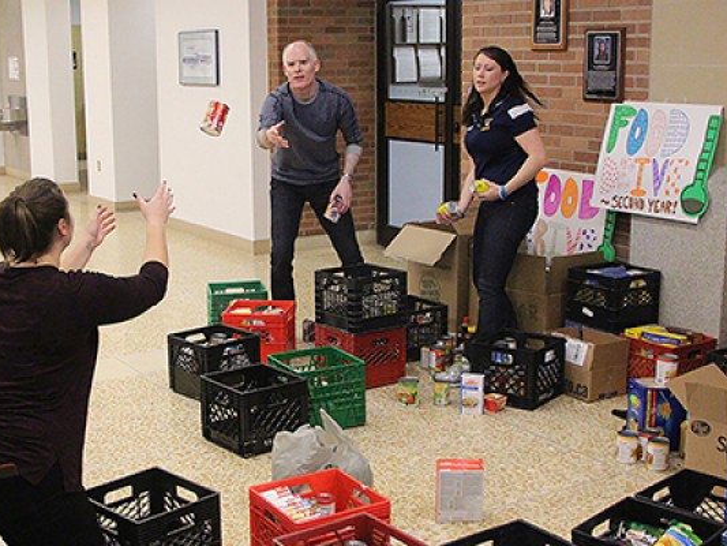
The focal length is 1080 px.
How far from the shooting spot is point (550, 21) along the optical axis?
6.01 meters

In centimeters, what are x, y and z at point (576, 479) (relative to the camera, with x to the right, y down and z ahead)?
(79, 77, 403)

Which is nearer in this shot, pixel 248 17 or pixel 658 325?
pixel 658 325

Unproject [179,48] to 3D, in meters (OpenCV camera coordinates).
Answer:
(-1.59, -1.94, 9.38)

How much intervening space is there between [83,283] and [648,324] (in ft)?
11.3

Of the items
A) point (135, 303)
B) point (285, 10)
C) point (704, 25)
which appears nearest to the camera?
point (135, 303)

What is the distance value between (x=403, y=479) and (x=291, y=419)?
550mm

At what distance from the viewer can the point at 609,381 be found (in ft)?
16.3

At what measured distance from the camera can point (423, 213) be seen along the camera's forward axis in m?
8.36

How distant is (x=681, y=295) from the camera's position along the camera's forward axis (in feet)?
17.4

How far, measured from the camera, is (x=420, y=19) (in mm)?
8083

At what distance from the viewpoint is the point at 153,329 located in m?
6.25

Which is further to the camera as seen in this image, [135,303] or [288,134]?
[288,134]

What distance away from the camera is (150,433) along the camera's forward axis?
14.9 feet

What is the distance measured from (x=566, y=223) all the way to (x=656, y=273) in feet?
2.46

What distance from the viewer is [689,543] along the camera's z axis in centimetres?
275

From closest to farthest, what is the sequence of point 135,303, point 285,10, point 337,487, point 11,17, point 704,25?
point 135,303 → point 337,487 → point 704,25 → point 285,10 → point 11,17

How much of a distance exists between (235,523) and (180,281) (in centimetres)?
407

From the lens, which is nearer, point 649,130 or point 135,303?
point 135,303

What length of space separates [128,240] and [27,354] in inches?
270

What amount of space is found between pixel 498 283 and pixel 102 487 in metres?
2.63

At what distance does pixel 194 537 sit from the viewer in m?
3.03

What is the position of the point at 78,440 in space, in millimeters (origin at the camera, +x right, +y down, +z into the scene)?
(-703, 412, 2667)
